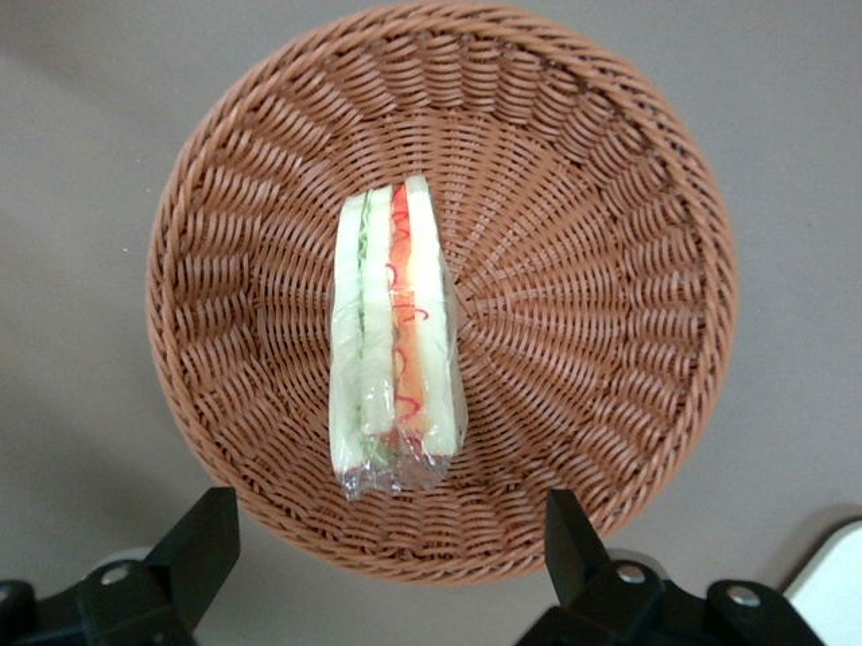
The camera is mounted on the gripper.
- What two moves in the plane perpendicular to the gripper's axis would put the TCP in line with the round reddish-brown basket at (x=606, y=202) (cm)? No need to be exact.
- 11 cm right, 10 cm up
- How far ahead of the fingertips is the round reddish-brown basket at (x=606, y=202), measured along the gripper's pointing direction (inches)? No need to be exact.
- around 6 in
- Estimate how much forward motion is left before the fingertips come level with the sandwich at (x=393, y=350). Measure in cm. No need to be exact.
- around 6 cm
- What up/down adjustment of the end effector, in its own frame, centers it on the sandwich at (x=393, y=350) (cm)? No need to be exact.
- 4 cm up
